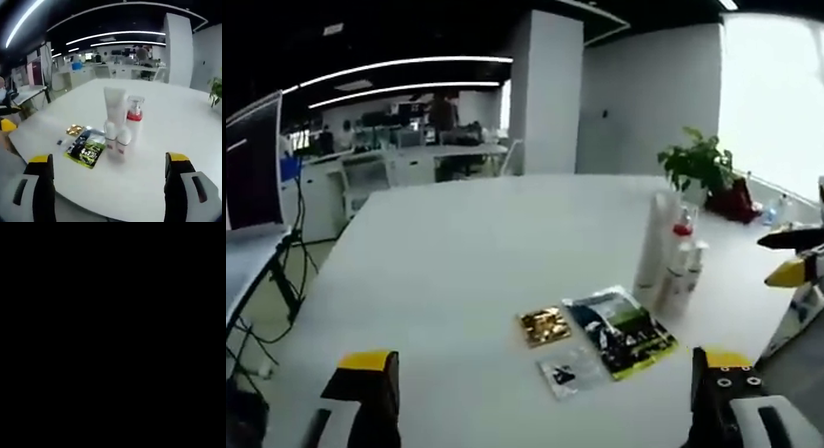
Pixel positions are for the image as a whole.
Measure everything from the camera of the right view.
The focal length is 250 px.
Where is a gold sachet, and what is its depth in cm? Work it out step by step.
Pixel: (544, 325)
Endpoints: (524, 332), (565, 319)
Size in pixels = sqrt((565 - 524)^2 + (332 - 319)^2) = 43 px
Actual size ≈ 6.1 cm
Depth = focal length * actual size / size in pixels = 250 * 6.1 / 43 = 35.5 cm
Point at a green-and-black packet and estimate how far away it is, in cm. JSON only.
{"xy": [620, 329], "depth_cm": 32.4}
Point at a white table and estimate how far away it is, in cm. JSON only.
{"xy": [454, 262], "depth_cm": 47.3}
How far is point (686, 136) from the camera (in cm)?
222.0
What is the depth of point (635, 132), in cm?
281.8
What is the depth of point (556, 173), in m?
3.178
